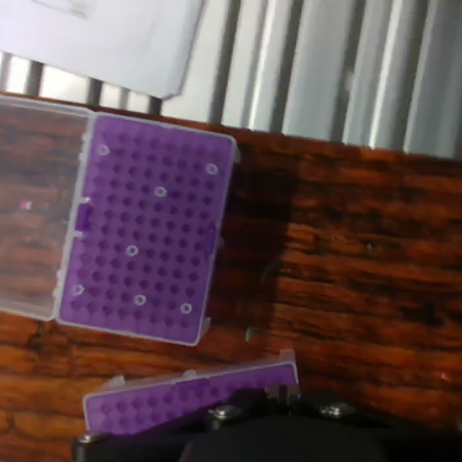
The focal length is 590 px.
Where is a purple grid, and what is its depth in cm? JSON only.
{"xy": [142, 252], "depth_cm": 33.9}
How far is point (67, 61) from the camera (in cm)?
38.4
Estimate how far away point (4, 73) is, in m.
0.386
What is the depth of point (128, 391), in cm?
34.3
